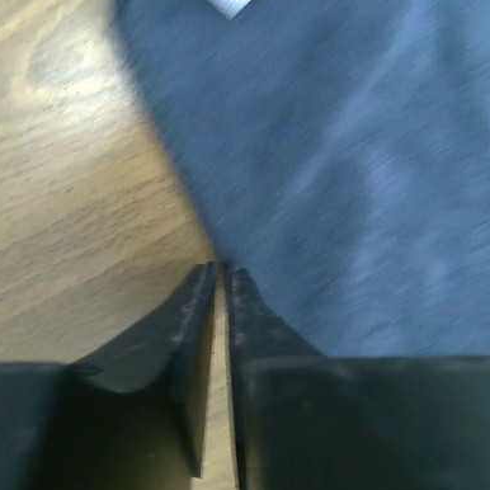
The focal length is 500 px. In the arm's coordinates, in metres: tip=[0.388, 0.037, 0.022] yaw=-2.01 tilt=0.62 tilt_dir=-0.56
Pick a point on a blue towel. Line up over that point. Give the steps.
Blue towel: at (404, 140)
Going straight down, the gripper lands at: (219, 266)
Gap right in the image ≈ 0.056 m
Gap up in the image ≈ 0.038 m
Image right, in the arm's axes = (cos(yaw), sin(yaw)) = (cos(-2.01), sin(-2.01)) = (-0.425, -0.905)
Image up, in the arm's axes = (-sin(yaw), cos(yaw)) = (0.905, -0.425)
Move = gap right × image right + gap up × image up = 0.056 × (-0.425, -0.905) + 0.038 × (0.905, -0.425) = (0.011, -0.067) m
New position = tip + move = (0.388, 0.037) + (0.011, -0.067) = (0.399, -0.030) m
Distance to move = √(0.011² + (-0.067)²) = 0.068 m
Already lined up (within 0.02 m)? 0.068 ≥ 0.02, so no
